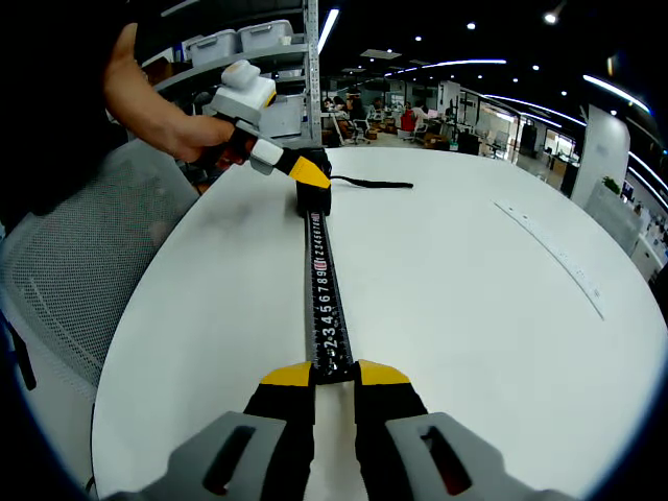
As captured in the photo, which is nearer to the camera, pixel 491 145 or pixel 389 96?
pixel 491 145

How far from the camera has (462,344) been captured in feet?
0.462

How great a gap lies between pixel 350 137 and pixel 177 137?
14.875ft

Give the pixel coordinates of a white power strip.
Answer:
(557,254)

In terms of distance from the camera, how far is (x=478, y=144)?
12.369 ft

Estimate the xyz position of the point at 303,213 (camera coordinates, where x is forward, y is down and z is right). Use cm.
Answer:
(28.9, -6.2, -4.7)

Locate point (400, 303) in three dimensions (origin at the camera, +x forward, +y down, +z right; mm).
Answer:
(176, 36, 51)

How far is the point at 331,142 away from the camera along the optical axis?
3.761 meters

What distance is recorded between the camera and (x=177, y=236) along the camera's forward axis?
0.889 ft

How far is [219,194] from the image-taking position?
0.385 m

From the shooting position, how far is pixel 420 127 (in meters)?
4.323

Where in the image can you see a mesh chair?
(94,271)

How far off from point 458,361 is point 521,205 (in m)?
0.429

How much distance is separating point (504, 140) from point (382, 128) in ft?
11.100

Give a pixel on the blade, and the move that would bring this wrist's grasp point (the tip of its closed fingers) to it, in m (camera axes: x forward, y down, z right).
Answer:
[326, 304], offset (0.031, -0.030, -0.013)

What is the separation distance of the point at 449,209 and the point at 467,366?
253mm

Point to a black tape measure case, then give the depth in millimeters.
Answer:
[313,194], 270 millimeters

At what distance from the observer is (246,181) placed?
1.426ft

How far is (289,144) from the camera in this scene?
1010 mm

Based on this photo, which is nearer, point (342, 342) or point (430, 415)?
point (430, 415)
